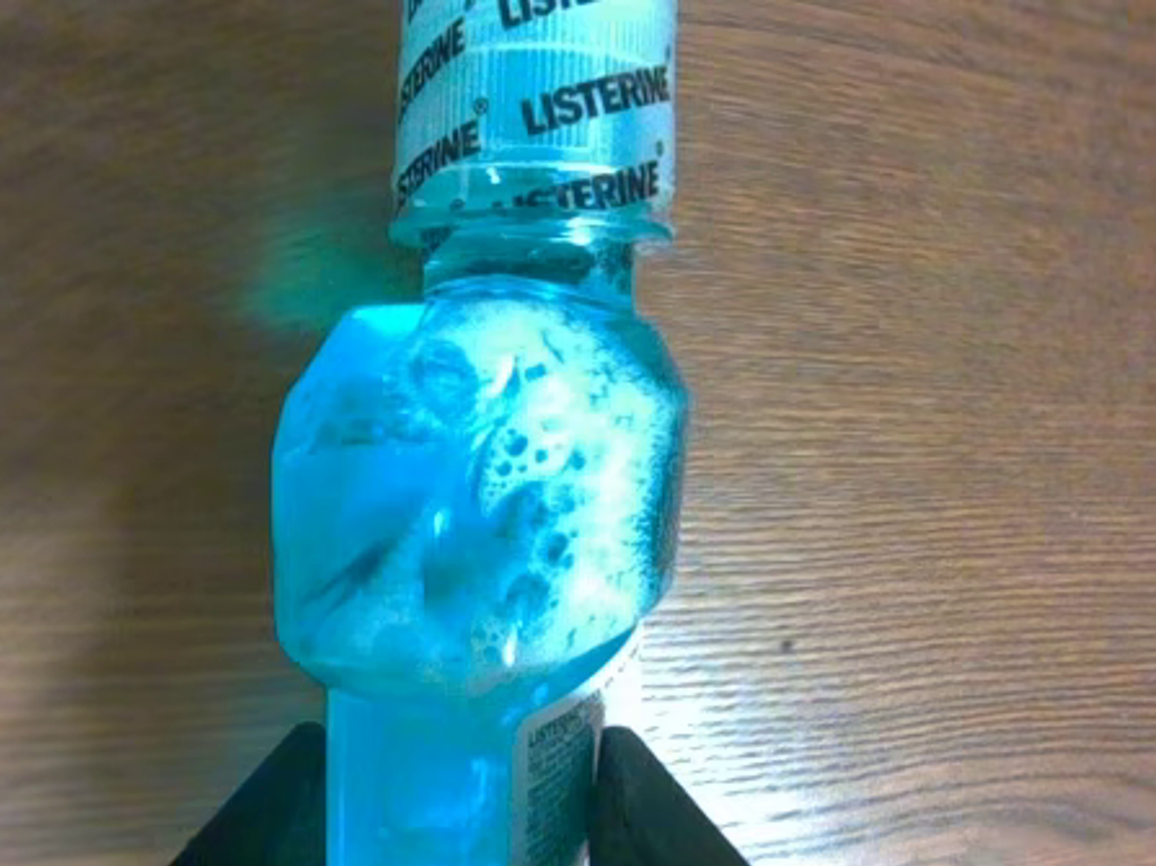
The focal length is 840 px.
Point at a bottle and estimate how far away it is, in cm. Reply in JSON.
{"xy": [479, 464], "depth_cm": 6.7}
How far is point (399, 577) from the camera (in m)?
0.067
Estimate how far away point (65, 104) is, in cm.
11.4
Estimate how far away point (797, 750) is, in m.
0.169
